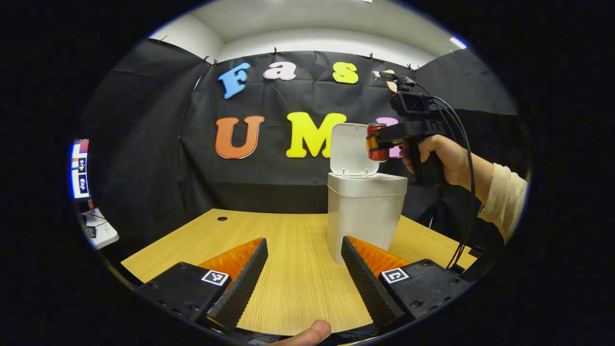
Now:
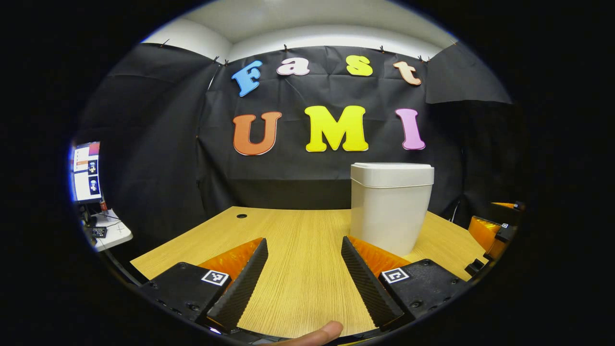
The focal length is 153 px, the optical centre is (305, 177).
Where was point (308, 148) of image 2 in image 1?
[288, 153]
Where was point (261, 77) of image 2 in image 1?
[247, 79]
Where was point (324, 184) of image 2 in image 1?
[302, 189]
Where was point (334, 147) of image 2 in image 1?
[314, 153]
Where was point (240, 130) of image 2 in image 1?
[222, 133]
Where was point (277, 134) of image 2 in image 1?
[259, 138]
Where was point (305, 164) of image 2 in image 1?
[285, 169]
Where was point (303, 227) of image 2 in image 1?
[282, 230]
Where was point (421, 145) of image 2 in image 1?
[398, 153]
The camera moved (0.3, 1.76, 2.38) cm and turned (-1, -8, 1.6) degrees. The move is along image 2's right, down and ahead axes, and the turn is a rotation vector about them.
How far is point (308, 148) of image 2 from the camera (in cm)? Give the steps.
In image 1: (288, 153)
Lens distortion: small
With the camera's turn undone = (288, 153) rotated by (1, 8, -1.6) degrees = (309, 151)
Parallax in y = 151 - 148 = 3 px, too small to triangulate
Depth by eye ≈ 85.4 cm
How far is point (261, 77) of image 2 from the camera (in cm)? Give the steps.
In image 1: (247, 79)
Lens distortion: too large to triangulate
Depth by eye ≈ 86.8 cm
